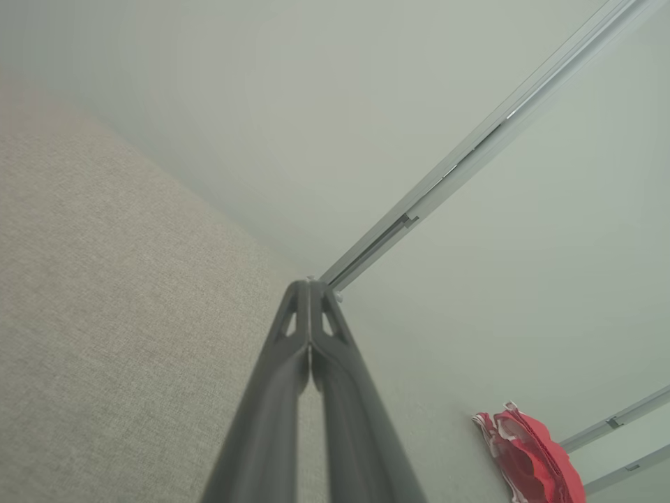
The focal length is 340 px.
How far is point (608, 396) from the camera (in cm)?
109.1
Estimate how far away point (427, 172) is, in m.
0.710
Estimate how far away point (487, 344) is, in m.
0.951
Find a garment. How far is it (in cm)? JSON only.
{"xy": [527, 457], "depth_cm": 44.1}
